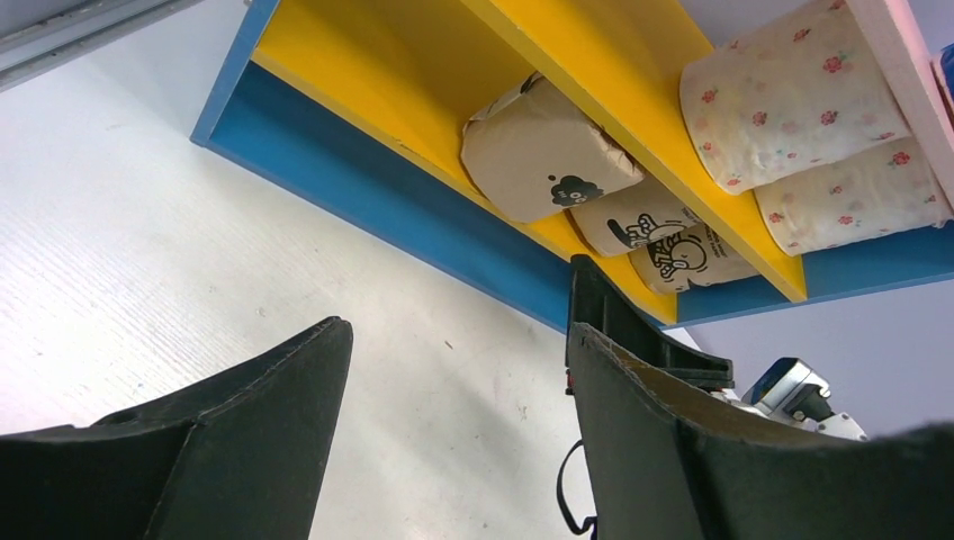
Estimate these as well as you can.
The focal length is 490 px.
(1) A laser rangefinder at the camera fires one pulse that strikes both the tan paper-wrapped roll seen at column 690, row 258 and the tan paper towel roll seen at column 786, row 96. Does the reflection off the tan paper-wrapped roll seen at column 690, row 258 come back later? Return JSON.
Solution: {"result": "yes"}
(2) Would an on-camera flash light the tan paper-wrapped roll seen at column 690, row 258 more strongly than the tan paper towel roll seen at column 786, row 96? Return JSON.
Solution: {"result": "no"}
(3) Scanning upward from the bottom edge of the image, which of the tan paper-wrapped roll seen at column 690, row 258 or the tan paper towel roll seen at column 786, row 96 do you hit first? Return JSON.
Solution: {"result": "the tan paper-wrapped roll"}
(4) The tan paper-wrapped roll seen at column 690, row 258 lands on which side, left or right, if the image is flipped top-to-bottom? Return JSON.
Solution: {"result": "right"}
